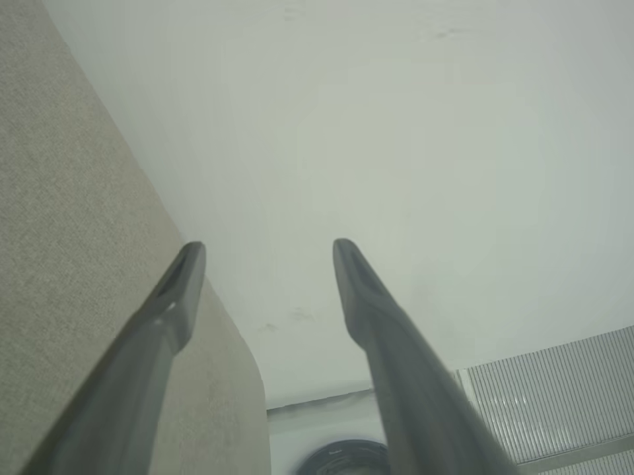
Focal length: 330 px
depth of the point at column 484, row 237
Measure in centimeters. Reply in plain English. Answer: The camera is separated from the point at column 484, row 237 by 90.9cm.
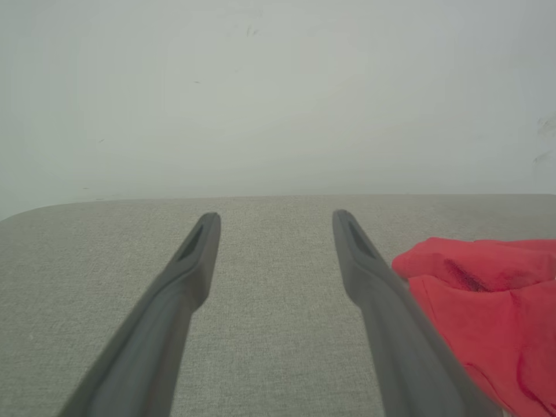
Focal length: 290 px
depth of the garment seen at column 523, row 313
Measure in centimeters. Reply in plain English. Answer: The camera is separated from the garment seen at column 523, row 313 by 21.3cm.
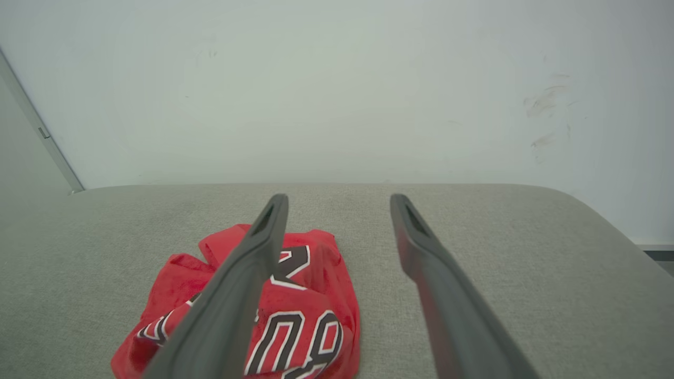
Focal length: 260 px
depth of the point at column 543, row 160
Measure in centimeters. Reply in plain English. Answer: The camera is separated from the point at column 543, row 160 by 60.1cm.
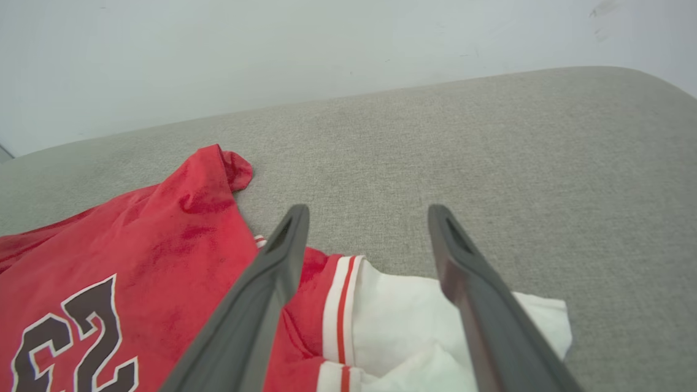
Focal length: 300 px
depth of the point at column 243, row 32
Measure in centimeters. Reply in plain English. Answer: The camera is separated from the point at column 243, row 32 by 54.2cm.
